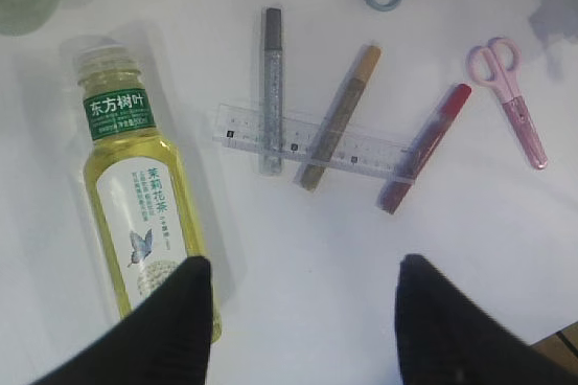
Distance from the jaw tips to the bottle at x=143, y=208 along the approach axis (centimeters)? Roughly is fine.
19 cm
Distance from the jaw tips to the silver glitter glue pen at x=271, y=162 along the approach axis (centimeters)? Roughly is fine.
27 cm
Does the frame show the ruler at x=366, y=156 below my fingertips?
no
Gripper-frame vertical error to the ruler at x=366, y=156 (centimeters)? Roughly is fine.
8 cm down
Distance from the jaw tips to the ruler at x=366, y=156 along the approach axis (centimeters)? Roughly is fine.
29 cm
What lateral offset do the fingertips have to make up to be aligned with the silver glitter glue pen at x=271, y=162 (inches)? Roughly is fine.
1 in to the left
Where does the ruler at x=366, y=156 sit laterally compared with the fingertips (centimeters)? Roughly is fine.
5 cm to the right
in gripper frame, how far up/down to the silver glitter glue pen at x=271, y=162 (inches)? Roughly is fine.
3 in down
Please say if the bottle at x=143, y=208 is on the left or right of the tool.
left
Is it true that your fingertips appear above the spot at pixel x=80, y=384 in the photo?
yes
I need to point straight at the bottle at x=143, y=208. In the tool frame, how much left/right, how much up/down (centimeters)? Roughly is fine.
10 cm to the left; 7 cm down
